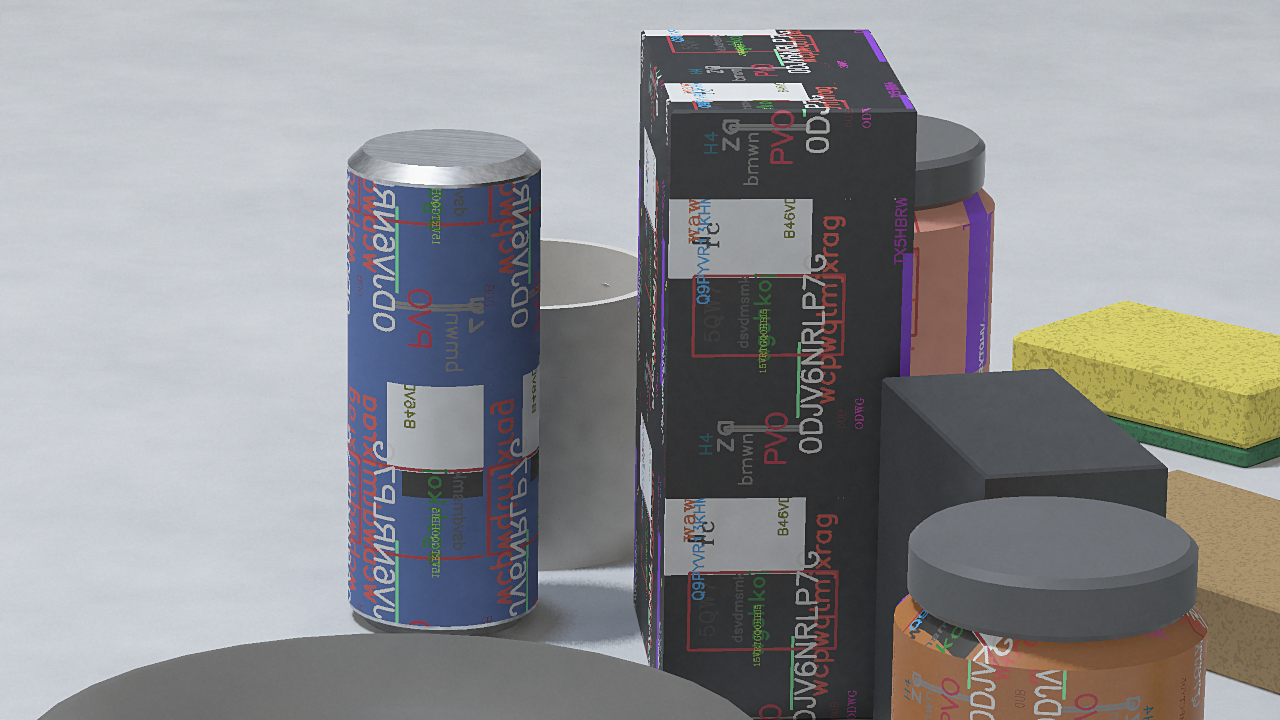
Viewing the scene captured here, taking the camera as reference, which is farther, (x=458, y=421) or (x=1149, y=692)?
(x=458, y=421)

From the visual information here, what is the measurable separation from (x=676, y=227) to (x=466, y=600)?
0.15 m

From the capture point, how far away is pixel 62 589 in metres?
1.45

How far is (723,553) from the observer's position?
134.0 cm

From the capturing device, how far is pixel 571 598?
1451 millimetres

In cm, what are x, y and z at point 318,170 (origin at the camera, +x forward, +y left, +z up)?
(194.4, 12.2, 7.2)

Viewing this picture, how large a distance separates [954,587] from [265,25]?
3.571 feet

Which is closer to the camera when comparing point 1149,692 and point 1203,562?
point 1149,692

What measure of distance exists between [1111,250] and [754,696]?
1.725 ft

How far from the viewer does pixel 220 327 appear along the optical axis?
5.660ft

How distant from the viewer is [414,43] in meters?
2.17

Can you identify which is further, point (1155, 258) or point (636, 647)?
point (1155, 258)

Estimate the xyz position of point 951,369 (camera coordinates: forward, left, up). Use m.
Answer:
(1.533, -0.093, -0.003)

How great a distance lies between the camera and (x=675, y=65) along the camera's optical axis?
135.8cm

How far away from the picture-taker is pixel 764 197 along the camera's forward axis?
1.31 m

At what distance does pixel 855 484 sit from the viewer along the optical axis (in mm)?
1337

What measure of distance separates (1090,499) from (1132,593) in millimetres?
59
